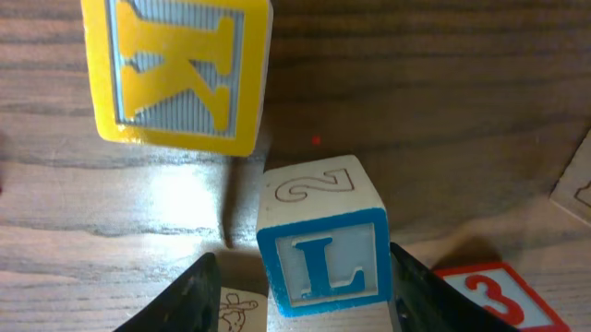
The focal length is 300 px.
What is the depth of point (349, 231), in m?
0.07
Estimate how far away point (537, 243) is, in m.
0.11
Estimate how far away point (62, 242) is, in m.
0.10
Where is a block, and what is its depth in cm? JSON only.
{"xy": [323, 235], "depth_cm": 6.8}
